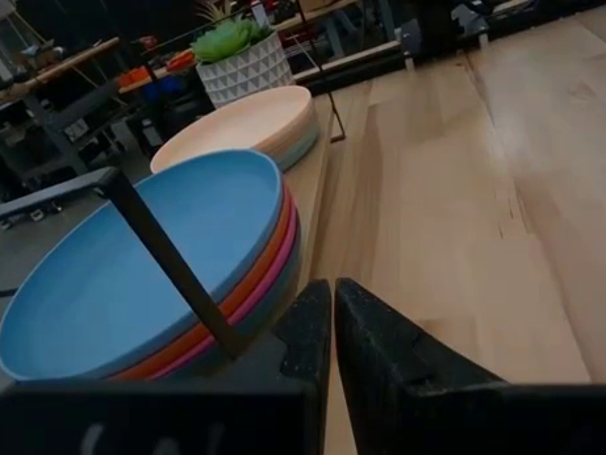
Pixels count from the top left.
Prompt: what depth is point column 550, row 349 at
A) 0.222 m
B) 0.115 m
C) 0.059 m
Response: A)

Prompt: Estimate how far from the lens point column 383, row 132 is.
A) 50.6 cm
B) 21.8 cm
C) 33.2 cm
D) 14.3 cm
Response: A)

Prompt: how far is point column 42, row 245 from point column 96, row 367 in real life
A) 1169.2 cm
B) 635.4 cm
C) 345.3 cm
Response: C)

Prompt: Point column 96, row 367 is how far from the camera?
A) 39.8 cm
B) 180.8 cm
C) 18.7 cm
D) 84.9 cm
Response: C)

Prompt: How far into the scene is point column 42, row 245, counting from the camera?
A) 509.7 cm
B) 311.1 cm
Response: B)

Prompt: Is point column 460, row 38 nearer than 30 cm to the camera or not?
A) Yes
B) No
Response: B)

